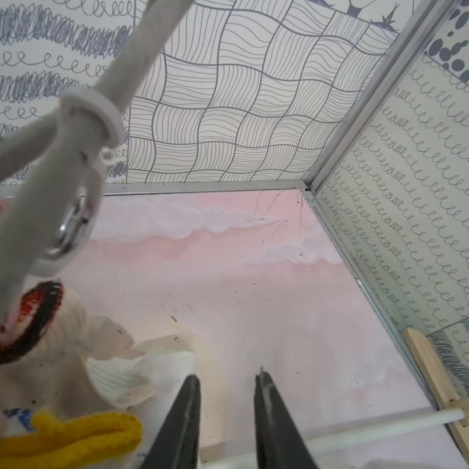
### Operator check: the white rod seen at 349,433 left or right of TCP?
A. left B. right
B

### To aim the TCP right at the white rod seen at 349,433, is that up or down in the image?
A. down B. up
A

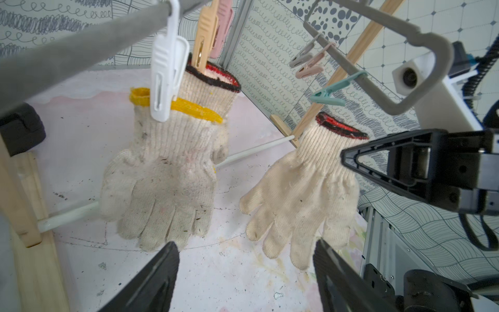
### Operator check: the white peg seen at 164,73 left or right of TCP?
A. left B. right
A

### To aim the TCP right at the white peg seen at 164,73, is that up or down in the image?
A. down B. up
B

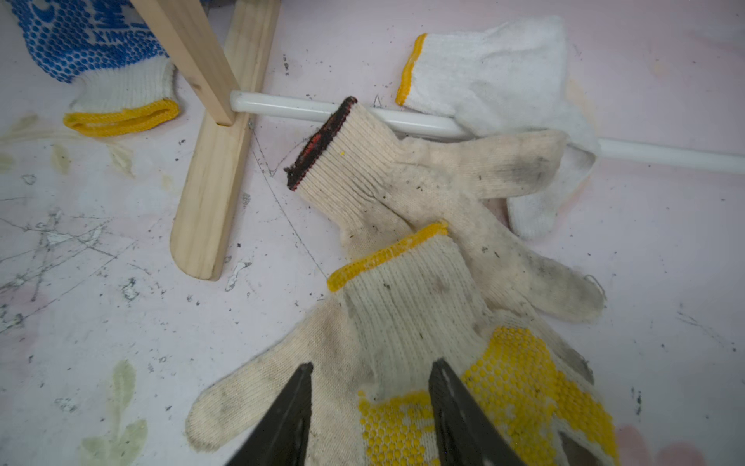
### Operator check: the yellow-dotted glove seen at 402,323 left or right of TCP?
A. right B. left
A

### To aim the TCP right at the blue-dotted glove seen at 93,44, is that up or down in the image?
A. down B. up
B

